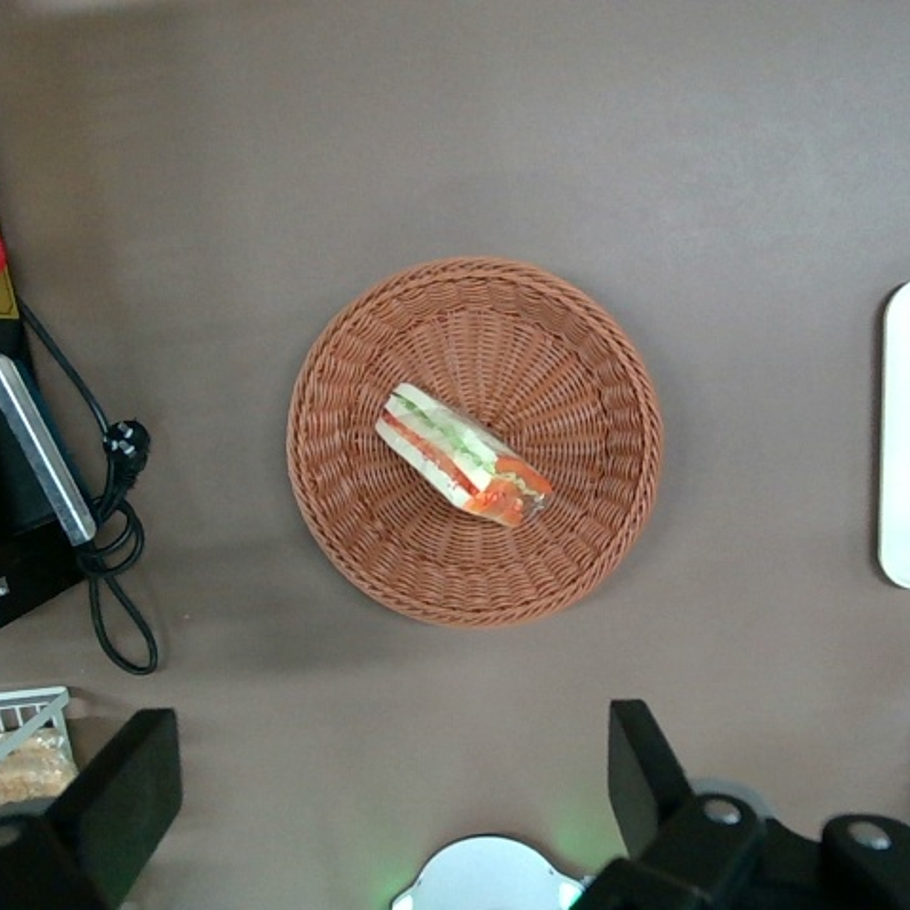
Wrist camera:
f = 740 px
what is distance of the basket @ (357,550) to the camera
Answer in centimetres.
60.4

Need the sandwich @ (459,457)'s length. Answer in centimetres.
14.9

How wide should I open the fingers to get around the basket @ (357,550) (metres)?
0.293

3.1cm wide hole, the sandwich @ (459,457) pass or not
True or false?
false

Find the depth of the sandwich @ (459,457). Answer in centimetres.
51.8

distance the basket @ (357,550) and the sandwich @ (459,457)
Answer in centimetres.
14.4

